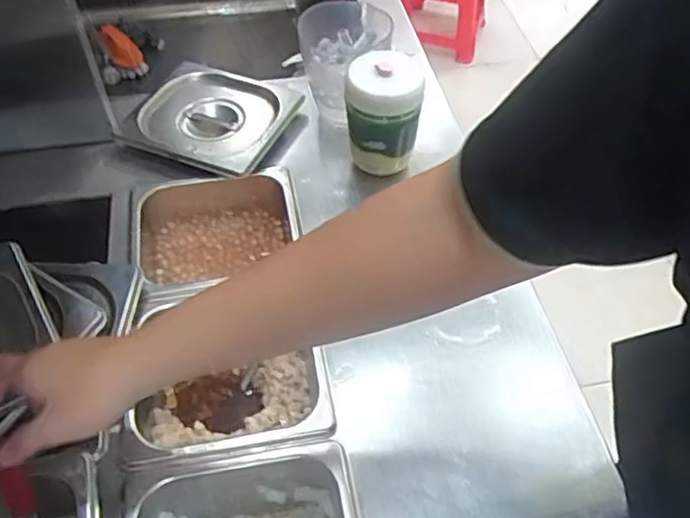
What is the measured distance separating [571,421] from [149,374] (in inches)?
13.08

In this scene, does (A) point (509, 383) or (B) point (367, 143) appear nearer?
(A) point (509, 383)

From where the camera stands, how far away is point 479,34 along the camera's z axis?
7.335 feet

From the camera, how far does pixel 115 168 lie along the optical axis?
2.439 ft

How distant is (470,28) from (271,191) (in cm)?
168.2

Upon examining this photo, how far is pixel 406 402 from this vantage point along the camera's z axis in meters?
0.546

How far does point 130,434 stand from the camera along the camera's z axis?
0.520 meters

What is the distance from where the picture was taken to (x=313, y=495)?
1.787 ft

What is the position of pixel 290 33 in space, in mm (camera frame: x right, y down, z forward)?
(-125, -516, 1496)

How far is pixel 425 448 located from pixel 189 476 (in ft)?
0.612

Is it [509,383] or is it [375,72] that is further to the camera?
[375,72]

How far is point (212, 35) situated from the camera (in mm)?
1442

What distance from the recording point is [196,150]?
2.373 feet

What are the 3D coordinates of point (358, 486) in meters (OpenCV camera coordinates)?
(0.011, 0.176, 0.505)

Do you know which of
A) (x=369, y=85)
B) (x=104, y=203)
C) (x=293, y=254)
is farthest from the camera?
(x=104, y=203)

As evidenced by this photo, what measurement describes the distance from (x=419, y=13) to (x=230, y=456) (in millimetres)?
2035

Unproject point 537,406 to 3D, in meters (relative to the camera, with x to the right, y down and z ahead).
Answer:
(0.158, 0.121, 0.538)

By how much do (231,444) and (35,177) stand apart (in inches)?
16.45

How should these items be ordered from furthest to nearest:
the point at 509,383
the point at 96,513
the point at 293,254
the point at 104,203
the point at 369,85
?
1. the point at 104,203
2. the point at 369,85
3. the point at 509,383
4. the point at 96,513
5. the point at 293,254

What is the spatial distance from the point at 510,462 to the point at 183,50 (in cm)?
120.1

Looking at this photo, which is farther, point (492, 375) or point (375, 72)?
point (375, 72)

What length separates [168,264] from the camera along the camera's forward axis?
69.4 cm

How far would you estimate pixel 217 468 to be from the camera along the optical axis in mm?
509
